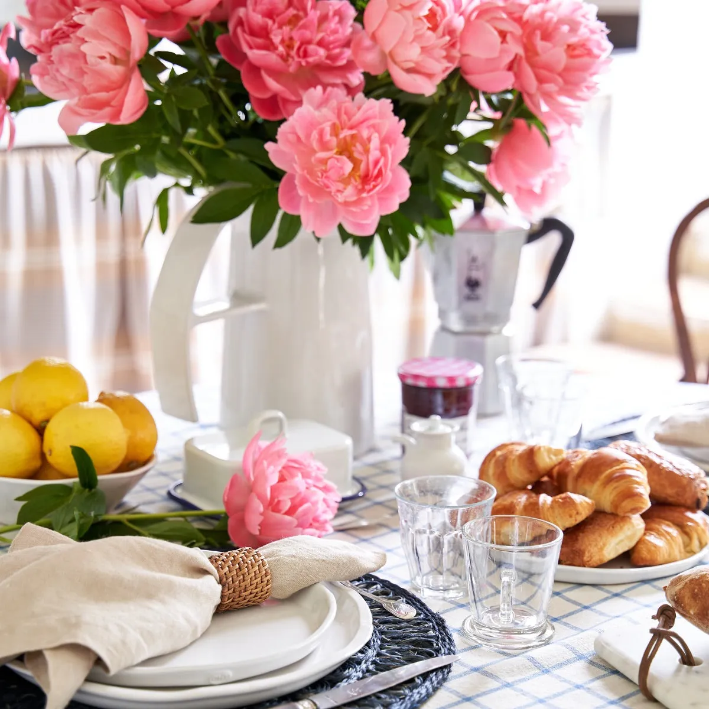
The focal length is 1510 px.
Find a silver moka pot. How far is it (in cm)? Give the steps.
Location: (485, 288)
Edge pixels: (479, 412), (504, 214)
Span in the image = sqrt((504 - 479)^2 + (412 - 214)^2) = 200 px
Actual span ≈ 22.4 cm
Depth = focal length * actual span / span in the image = 1510 * 22.4 / 200 = 169.1 cm
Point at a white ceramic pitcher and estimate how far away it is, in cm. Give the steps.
Location: (269, 329)
Edge pixels: (159, 276), (369, 376)
Span in the image = sqrt((369 - 159)^2 + (376 - 276)^2) = 233 px
Actual span ≈ 22.9 cm
Depth = focal length * actual span / span in the image = 1510 * 22.9 / 233 = 148.4 cm
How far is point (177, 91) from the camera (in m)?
1.289
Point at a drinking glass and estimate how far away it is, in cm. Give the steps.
Location: (510, 580)
Edge pixels: (507, 649), (513, 514)
Span in the image = sqrt((513 - 507)^2 + (649 - 514)^2) = 135 px
Actual span ≈ 10.0 cm
Depth = focal length * actual span / span in the image = 1510 * 10.0 / 135 = 111.9 cm
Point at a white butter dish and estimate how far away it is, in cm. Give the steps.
Location: (233, 444)
Edge pixels: (184, 468), (351, 441)
Span in the image = sqrt((351 - 184)^2 + (468 - 441)^2) = 169 px
Actual span ≈ 15.5 cm
Depth = focal length * actual span / span in the image = 1510 * 15.5 / 169 = 138.5 cm
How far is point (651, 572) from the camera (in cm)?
121.2
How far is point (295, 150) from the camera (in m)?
1.254
